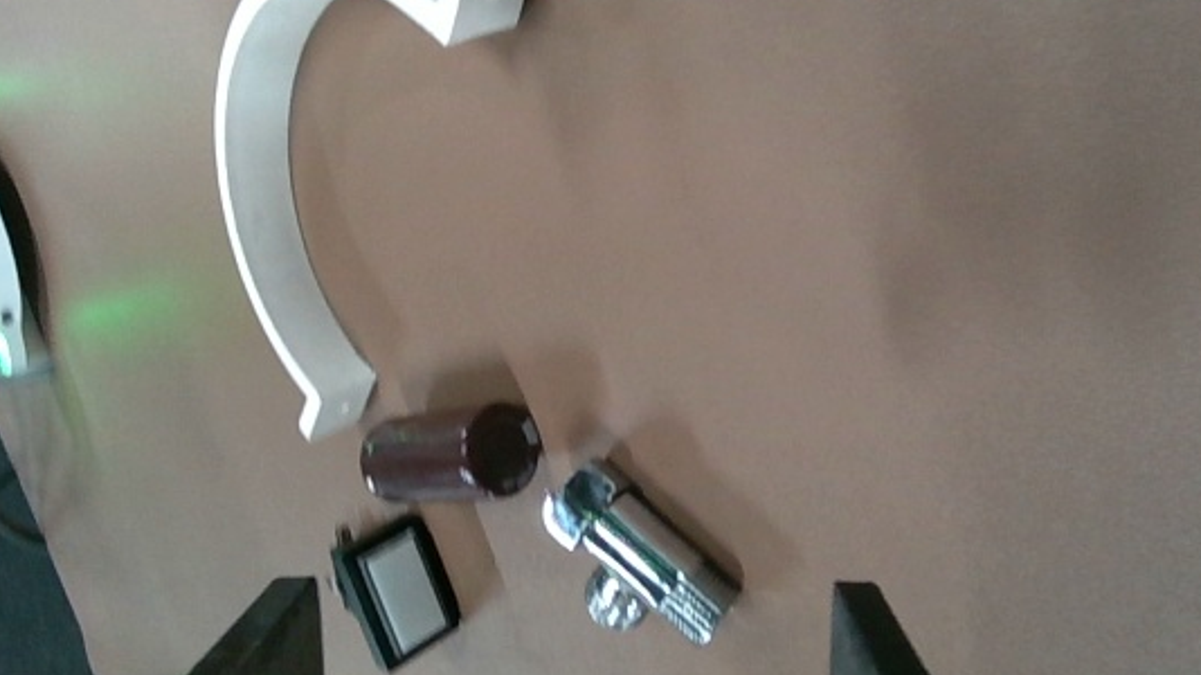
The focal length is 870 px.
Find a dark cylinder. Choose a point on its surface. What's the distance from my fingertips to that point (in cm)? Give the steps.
Where the fingertips would meet: pixel (575, 629), depth ≈ 16.4 cm
Dark cylinder: pixel (475, 453), depth ≈ 26.1 cm
Forward = object depth − fingertip depth = 26.1 − 16.4 = 9.7 cm
Right of the fingertips ≈ -3.6 cm
Down from the fingertips ≈ -1.6 cm
Distance = √(forward² + right² + down²) = √(9.7² + (-3.6)² + (-1.6)²) = 10.5 cm
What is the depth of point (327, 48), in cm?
28.7
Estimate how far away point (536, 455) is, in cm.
27.8
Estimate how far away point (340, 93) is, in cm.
28.9
